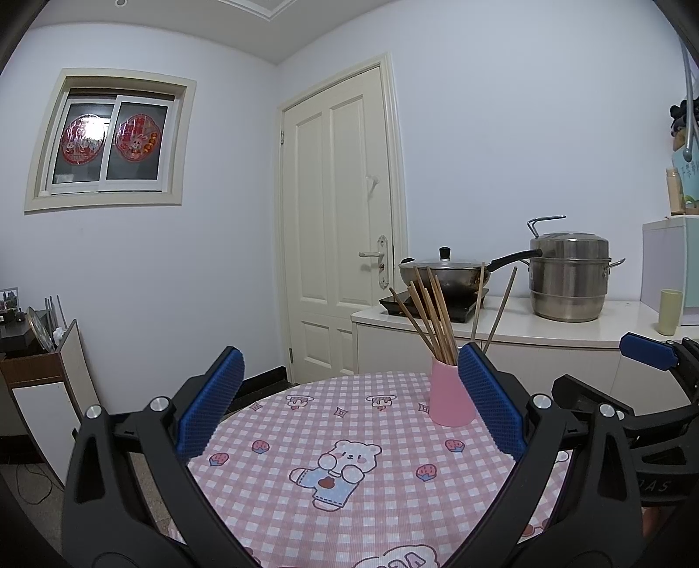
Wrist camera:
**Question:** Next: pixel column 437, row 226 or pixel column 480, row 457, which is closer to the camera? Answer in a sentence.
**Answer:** The nearer to the camera, of pixel column 437, row 226 and pixel column 480, row 457, is pixel column 480, row 457.

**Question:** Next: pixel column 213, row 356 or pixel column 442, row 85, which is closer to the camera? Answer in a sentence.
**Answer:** The nearer to the camera, of pixel column 213, row 356 and pixel column 442, row 85, is pixel column 442, row 85.

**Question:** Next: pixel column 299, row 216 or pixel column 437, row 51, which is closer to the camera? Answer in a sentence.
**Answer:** The nearer to the camera, of pixel column 299, row 216 and pixel column 437, row 51, is pixel column 437, row 51.

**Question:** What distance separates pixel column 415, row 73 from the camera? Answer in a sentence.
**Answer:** Pixel column 415, row 73 has a depth from the camera of 1.084 m.

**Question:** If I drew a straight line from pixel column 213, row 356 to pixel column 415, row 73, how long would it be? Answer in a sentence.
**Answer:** As the crow flies, pixel column 213, row 356 to pixel column 415, row 73 is 1.985 m.

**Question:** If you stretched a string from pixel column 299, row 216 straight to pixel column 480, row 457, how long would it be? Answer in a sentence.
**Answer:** The real-world distance between pixel column 299, row 216 and pixel column 480, row 457 is approximately 1.596 m.

